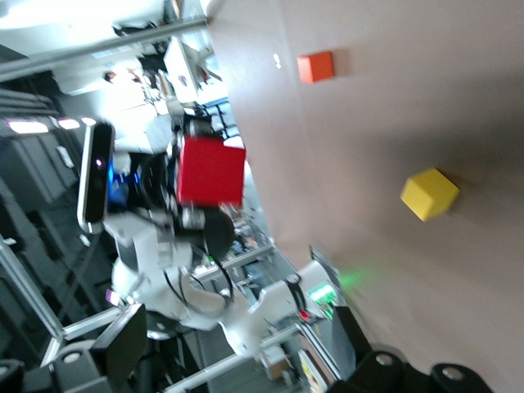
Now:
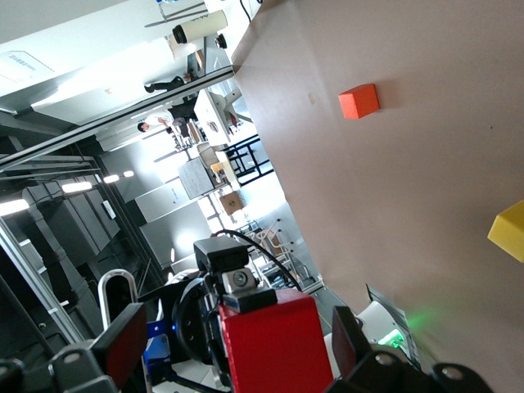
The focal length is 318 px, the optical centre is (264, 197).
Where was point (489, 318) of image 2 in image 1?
[400, 273]
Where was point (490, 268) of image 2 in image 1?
[405, 229]
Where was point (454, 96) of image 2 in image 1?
[392, 70]
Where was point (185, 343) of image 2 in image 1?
moved
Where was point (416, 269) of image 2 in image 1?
[350, 231]
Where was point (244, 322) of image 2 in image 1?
moved
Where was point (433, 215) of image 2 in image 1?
[367, 181]
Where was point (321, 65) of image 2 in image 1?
[287, 27]
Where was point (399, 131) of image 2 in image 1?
[348, 99]
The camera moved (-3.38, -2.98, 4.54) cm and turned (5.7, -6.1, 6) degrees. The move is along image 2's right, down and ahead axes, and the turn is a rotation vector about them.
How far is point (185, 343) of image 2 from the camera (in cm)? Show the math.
Same point in image 1: it moved, so can't triangulate
Depth ≈ 26.3 cm
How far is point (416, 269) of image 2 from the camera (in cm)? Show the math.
Same point in image 1: (350, 231)
Lens distortion: small
Corrected for the turn = (350, 231) rotated by (-5.7, 6.1, -6) degrees = (394, 254)
Shift in x = 394 − 416 = -22 px
Pixels from centre = 394 − 264 = 130 px
Depth = (focal length × move right − pixels from centre × move ahead) / shift = (318 × (-3.38) − 130 × 4.54) / (-22) = (-1074.84 − 590.2) / (-22) = -1665.04 / (-22) = 75.7 cm
